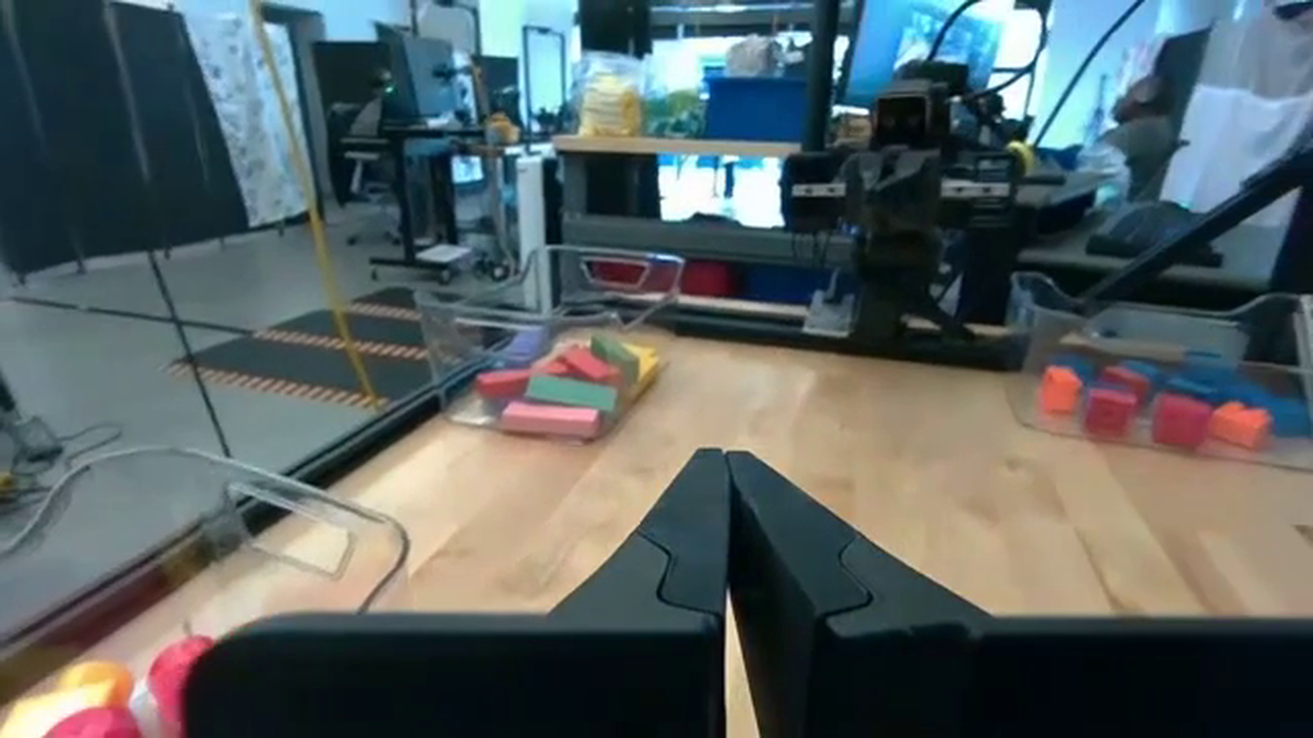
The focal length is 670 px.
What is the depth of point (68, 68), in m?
4.080
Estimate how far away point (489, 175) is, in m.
4.752
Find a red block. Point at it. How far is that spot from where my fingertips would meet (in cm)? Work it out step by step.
Where the fingertips would meet: pixel (723, 492), depth ≈ 11.0 cm
Red block: pixel (1182, 417), depth ≈ 52.3 cm
Forward = object depth - fingertip depth = 52.3 - 11.0 = 41.3 cm
Right of the fingertips ≈ 40.4 cm
Down from the fingertips ≈ 1.4 cm
Straight-line distance = √(forward² + right² + down²) = √(41.3² + 40.4² + 1.4²) = 57.8 cm
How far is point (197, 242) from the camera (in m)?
4.822
